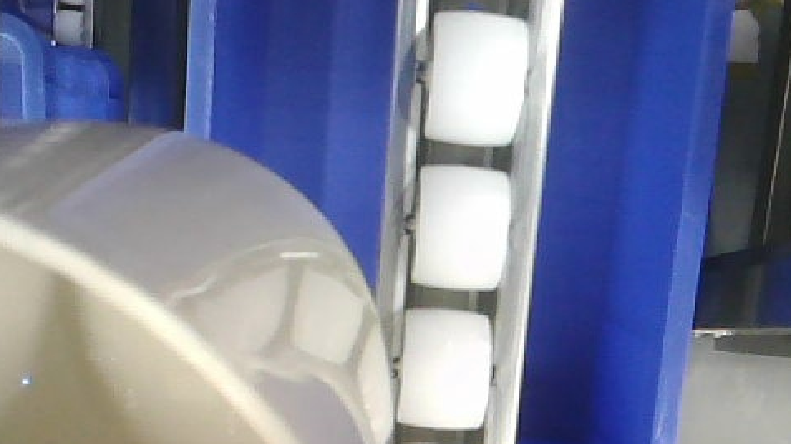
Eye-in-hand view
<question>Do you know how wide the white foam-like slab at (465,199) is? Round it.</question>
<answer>roughly 2 centimeters</answer>
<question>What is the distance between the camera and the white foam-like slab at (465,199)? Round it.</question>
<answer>roughly 21 centimeters</answer>
